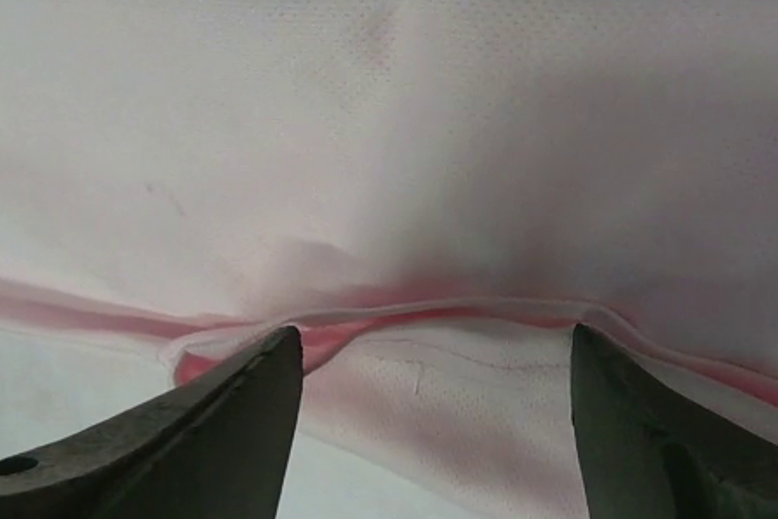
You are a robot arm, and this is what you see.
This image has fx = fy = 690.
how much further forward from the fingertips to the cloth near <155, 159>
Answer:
5.0 centimetres
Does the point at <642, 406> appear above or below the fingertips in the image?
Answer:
Below
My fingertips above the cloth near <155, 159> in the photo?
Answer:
No
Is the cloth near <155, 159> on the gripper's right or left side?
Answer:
Left
